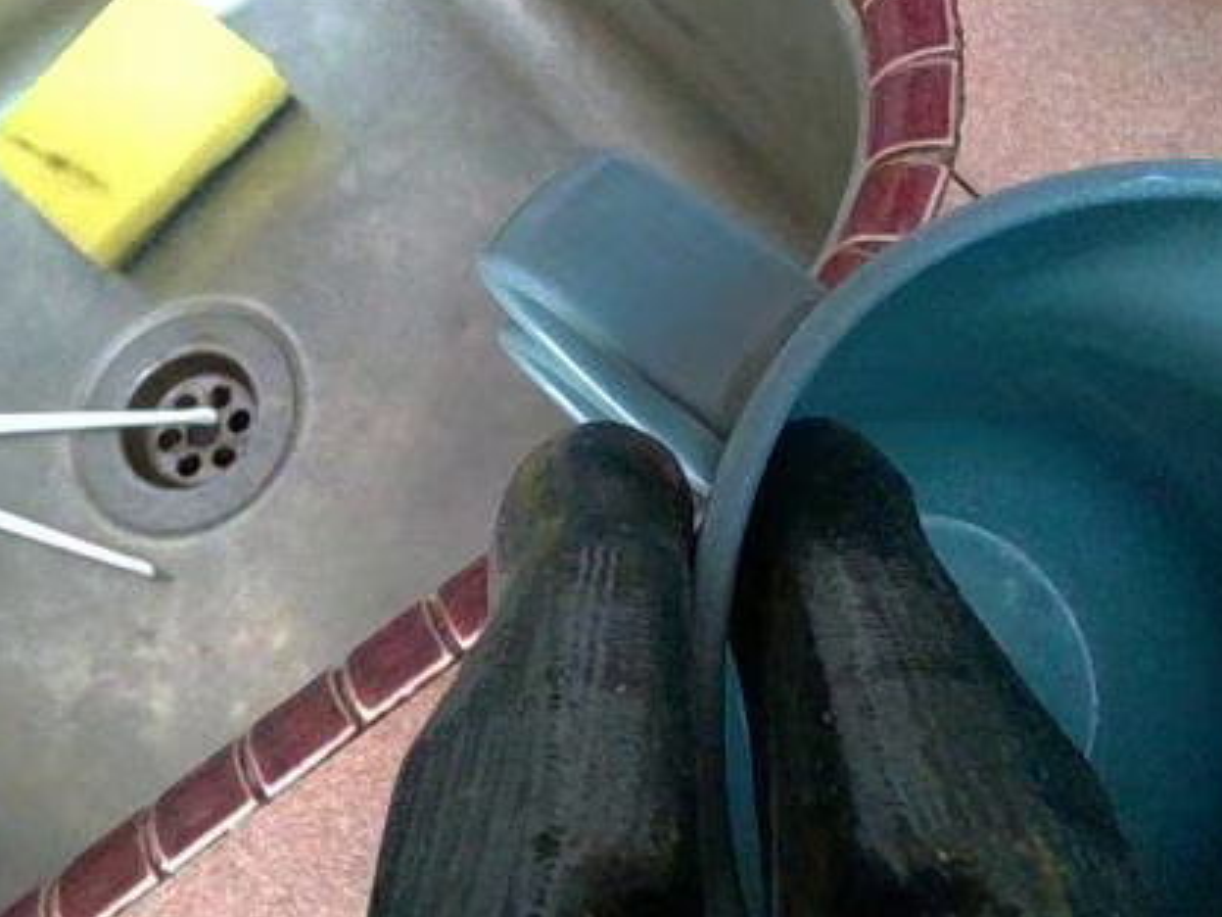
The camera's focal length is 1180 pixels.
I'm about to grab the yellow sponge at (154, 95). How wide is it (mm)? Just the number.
92
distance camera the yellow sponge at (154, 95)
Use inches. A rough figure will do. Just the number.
16
